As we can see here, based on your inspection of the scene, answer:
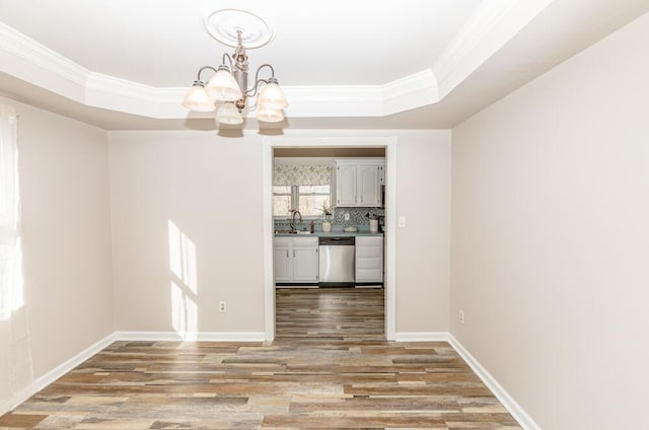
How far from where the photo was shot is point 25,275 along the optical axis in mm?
2713

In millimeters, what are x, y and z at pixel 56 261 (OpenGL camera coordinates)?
(-2347, -404, -3016)

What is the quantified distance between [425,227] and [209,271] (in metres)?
2.38

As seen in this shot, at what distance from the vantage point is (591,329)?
1.74 m

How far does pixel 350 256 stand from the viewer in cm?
609

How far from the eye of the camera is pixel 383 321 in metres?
4.36

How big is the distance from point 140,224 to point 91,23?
7.29 feet

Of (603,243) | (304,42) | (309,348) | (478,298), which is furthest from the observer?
(309,348)

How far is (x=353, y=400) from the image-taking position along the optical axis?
8.67ft

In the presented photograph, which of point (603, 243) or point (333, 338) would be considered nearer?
point (603, 243)

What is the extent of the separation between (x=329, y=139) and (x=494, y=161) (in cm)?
162

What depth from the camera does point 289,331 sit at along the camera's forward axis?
4078mm

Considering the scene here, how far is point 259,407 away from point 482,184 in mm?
2527

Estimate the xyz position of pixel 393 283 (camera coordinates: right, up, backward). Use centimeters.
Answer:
(75, -74, -372)

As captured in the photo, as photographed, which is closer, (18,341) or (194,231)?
(18,341)

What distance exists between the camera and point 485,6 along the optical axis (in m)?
1.77

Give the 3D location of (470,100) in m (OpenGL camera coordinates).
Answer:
(1.13, 0.88, -2.66)

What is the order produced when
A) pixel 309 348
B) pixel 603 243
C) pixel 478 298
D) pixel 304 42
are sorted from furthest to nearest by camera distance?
pixel 309 348
pixel 478 298
pixel 304 42
pixel 603 243

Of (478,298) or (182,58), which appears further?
(478,298)

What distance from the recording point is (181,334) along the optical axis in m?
3.77

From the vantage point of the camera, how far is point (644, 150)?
1.44m

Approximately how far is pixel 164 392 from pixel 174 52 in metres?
2.58

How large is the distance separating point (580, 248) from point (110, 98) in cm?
349
